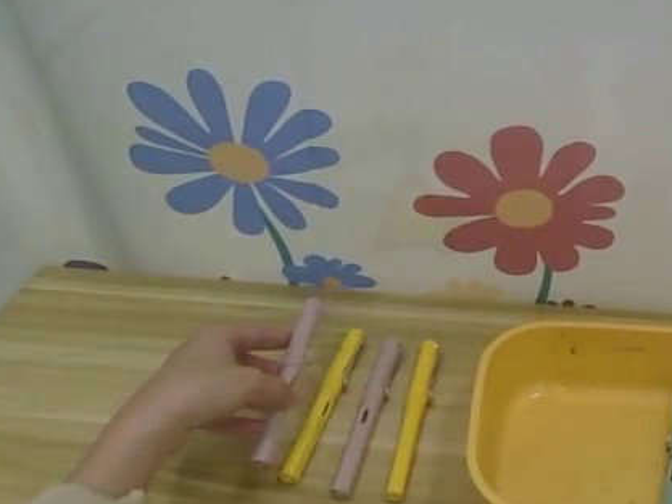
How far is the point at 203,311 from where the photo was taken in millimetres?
666

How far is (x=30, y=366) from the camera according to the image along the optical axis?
630 mm

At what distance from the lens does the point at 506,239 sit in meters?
0.590

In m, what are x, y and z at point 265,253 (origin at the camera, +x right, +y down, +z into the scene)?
(-0.054, 0.000, 0.665)

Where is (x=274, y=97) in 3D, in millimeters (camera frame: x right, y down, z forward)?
(-40, -114, 535)

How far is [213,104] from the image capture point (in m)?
0.551

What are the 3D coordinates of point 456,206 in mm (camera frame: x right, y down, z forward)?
(88, -36, 576)

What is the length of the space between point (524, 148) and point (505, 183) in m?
0.038

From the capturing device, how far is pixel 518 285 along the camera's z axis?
622 mm

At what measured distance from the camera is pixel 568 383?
1.723ft

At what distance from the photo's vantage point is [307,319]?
57.1 cm

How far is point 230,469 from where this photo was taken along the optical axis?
1.765ft

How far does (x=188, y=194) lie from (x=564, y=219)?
0.283 metres

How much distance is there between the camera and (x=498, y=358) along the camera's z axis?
53.0 centimetres

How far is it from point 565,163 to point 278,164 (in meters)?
0.205
